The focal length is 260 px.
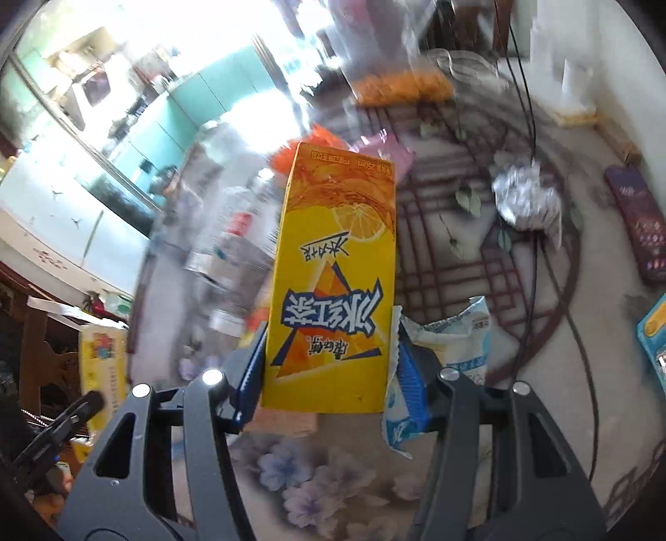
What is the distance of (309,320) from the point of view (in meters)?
0.102

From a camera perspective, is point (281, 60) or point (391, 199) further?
point (281, 60)

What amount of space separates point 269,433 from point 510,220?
11.61 inches

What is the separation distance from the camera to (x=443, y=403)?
6.5cm

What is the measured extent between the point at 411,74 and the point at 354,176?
1.068ft

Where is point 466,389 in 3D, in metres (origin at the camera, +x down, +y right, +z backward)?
(0.041, 0.043, -0.065)

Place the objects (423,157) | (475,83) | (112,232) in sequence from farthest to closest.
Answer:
(112,232) → (475,83) → (423,157)

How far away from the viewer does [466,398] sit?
6.2 cm

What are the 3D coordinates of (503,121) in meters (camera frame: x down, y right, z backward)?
(-0.201, 0.248, -0.266)

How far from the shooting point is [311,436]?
0.182 m

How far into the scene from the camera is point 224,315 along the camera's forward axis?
218mm

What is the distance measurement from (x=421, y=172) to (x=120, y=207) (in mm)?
2091

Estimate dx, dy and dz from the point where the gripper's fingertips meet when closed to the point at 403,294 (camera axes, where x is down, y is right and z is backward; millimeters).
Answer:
(-7, 61, -87)

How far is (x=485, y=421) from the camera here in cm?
6.1

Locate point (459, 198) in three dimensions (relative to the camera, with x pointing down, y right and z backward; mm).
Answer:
(-65, 134, -239)

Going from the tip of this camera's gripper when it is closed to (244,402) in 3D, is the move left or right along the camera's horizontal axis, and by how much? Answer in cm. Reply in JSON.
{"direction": "left", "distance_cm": 2.9}

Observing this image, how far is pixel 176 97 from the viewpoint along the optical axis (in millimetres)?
1916

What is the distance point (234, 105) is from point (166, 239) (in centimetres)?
251.6

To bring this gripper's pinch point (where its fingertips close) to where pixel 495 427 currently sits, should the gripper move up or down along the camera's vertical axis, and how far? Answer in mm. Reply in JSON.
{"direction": "down", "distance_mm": 20}

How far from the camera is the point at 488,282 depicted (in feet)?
0.632

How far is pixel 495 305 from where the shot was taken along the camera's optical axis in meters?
0.182

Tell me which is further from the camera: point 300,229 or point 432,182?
point 432,182

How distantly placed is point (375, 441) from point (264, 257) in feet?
0.641

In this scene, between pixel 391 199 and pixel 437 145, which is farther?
pixel 437 145

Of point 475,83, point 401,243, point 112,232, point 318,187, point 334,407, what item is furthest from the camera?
point 112,232

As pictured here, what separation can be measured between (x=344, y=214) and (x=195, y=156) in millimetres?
555

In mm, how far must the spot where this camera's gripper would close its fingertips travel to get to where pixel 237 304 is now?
130
